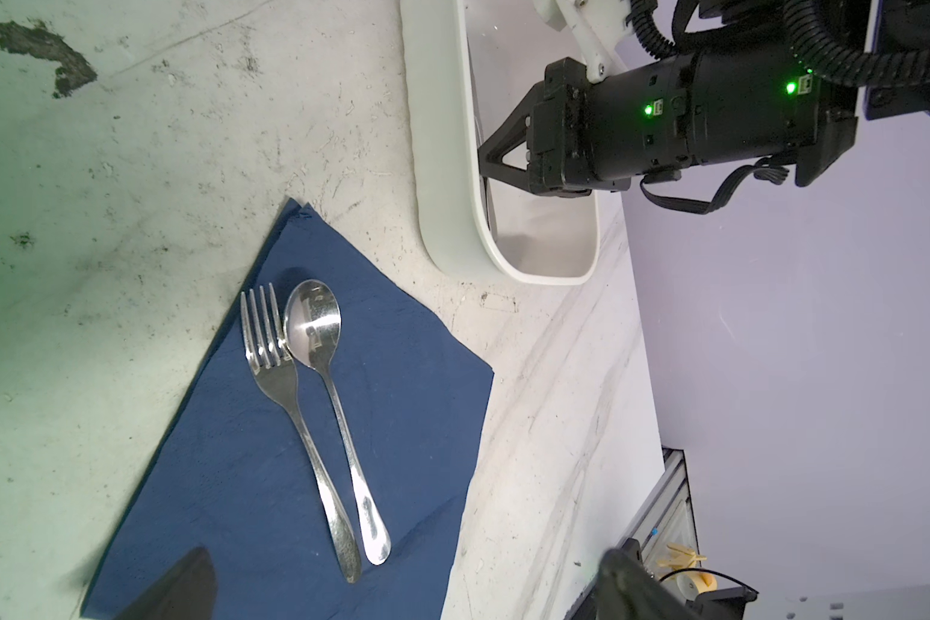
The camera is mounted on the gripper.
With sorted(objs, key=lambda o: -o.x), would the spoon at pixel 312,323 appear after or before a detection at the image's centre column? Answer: after
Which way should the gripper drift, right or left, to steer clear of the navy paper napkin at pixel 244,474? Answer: right
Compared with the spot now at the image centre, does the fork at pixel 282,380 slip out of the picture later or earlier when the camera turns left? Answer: later
